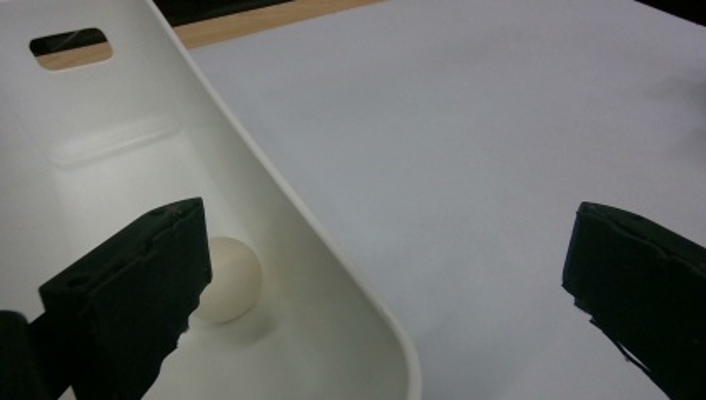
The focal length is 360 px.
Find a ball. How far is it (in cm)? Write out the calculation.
Pixel: (232, 279)
Opposite edges: (223, 321), (240, 240)
Span in the image = √((240 − 223)² + (321 − 240)²) = 83 px
Actual span ≈ 4.2 cm
Distance from the camera = focal length × actual span / span in the image = 360 × 4.2 / 83 = 18.2 cm
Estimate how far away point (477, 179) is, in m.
0.26
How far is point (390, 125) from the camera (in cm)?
29.7
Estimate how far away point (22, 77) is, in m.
0.22
